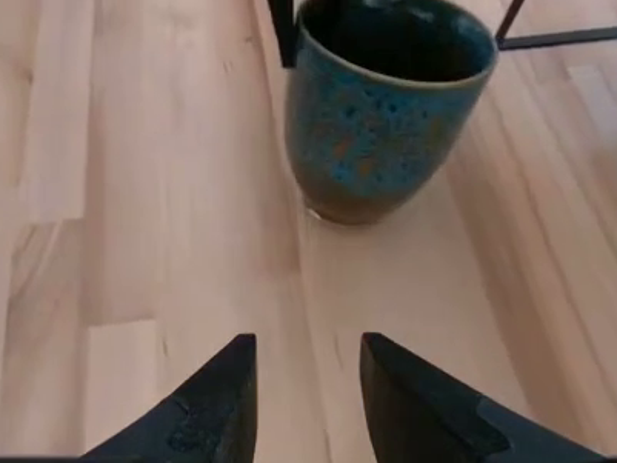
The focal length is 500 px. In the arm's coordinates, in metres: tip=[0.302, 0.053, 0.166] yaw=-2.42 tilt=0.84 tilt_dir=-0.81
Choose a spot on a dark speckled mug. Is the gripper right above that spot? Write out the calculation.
Dark speckled mug: at (396, 62)
Going straight down, the gripper lands at: (301, 454)
Error right in the image: about 0.057 m
Error up in the image: about 0.199 m
Image right, in the arm's axes = (cos(yaw), sin(yaw)) = (cos(-2.42), sin(-2.42)) = (-0.751, -0.661)
Image up, in the arm's axes = (-sin(yaw), cos(yaw)) = (0.661, -0.751)
Move = error right * image right + error up * image up = 0.057 * (-0.751, -0.661) + 0.199 * (0.661, -0.751) = (0.089, -0.187) m
New position = tip + move = (0.302, 0.053) + (0.089, -0.187) = (0.391, -0.134) m
Distance to move = sqrt(0.089^2 + (-0.187)^2) = 0.207 m
Lined up (within 0.02 m)? 0.207 >= 0.02, so no
